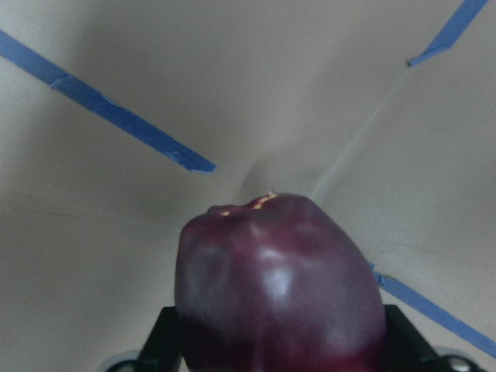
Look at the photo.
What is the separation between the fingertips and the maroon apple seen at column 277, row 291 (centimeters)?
2.5 cm
